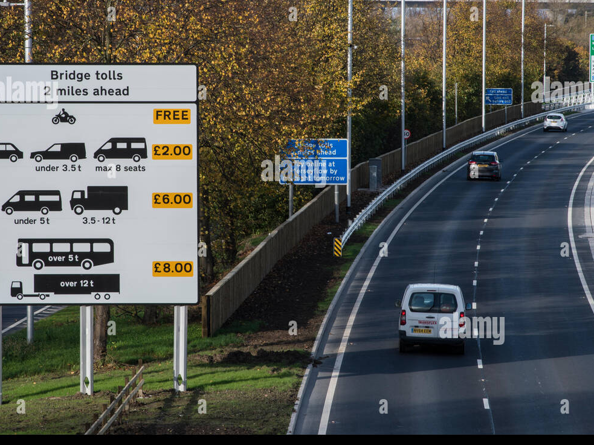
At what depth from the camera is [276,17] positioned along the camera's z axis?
37654mm

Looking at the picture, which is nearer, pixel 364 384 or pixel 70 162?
pixel 70 162

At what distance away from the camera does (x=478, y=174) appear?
170ft

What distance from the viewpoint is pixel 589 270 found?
104 feet

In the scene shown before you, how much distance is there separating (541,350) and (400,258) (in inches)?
477

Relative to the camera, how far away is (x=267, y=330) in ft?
81.5

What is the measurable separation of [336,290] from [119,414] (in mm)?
14986

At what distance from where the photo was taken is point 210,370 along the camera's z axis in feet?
65.9

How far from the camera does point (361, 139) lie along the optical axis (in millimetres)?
55679

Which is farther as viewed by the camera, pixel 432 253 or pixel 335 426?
pixel 432 253

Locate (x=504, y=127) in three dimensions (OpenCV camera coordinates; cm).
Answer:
(1762, -809, 7394)

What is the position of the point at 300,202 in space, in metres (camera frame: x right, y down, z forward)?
(0.15, -0.97, 42.49)

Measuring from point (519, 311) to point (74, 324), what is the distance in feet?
46.3

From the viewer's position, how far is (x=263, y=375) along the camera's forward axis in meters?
19.7

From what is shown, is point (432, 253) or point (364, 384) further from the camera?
point (432, 253)

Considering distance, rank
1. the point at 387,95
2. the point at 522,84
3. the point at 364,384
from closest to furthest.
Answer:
1. the point at 364,384
2. the point at 387,95
3. the point at 522,84

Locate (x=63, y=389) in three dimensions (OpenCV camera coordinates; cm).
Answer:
(-490, 350, 1842)

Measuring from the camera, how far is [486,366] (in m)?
20.8

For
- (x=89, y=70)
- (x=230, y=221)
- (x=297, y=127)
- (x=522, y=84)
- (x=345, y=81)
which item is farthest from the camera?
(x=522, y=84)

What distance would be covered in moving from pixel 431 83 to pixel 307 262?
41.1 meters

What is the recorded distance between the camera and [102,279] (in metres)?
14.7

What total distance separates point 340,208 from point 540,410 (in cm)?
2631
